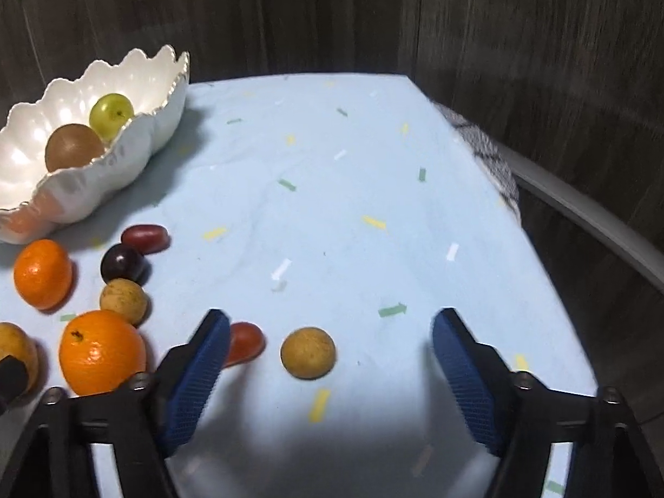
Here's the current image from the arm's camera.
breadth of the small round tan fruit at <309, 355>: 1in
the small round tan fruit at <309, 355> → the orange fruit at <102, 350> length: 4in
